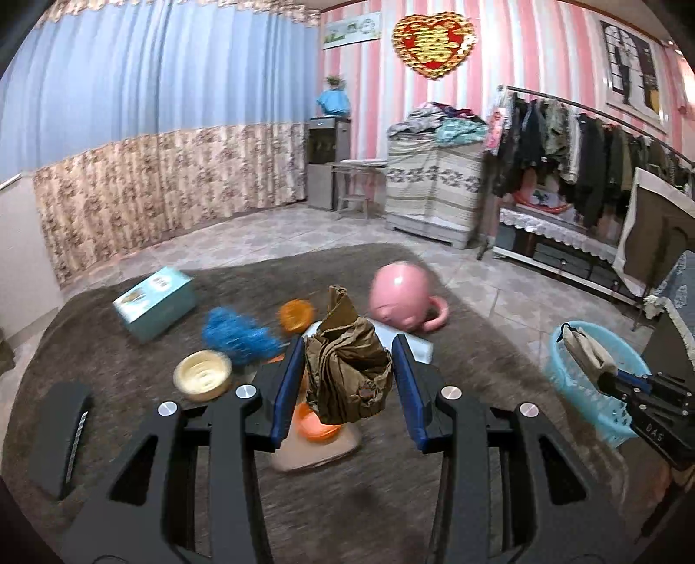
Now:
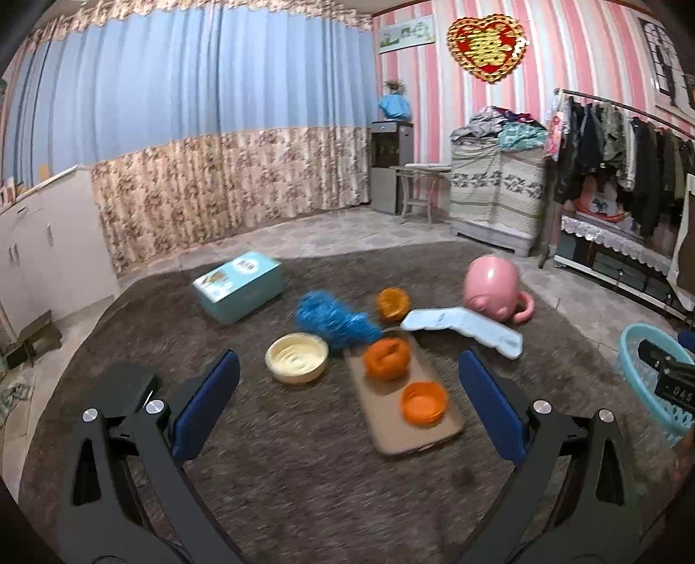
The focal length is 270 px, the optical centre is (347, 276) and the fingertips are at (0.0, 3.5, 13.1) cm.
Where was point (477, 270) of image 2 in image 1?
[383, 279]
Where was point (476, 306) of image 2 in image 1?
[380, 316]
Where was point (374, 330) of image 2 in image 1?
[273, 346]
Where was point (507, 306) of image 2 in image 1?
[415, 316]
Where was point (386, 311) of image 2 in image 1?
[289, 324]
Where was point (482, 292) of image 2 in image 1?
[388, 302]
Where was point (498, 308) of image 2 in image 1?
[405, 318]
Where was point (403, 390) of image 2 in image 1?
[299, 406]
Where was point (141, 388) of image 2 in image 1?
[78, 409]
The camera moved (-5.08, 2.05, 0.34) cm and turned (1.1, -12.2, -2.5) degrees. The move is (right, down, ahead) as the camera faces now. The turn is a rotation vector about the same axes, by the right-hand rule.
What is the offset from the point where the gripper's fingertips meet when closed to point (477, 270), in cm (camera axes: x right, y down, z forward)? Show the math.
In image 1: (383, 279)
Lens distortion: too large to triangulate
Depth ≈ 31.0 cm
Right of the camera ≈ 16.3 cm
Down from the camera ≈ -0.7 cm
From the fingertips = (right, down, depth) − fingertips = (16.3, -0.7, 31.0) − (0.0, 3.5, 13.1) = (16.3, -4.2, 17.9) cm
Would closing now pinch that exact spot? no
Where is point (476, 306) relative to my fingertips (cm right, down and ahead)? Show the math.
In image 1: (380, 316)
Lens distortion: too large to triangulate
Depth ≈ 29.1 cm
Right of the camera ≈ 15.2 cm
Down from the camera ≈ 3.6 cm
From the fingertips = (right, down, depth) − fingertips = (15.2, 3.6, 29.1) − (0.0, 3.5, 13.1) = (15.2, 0.1, 16.0) cm
Would closing now pinch that exact spot? no
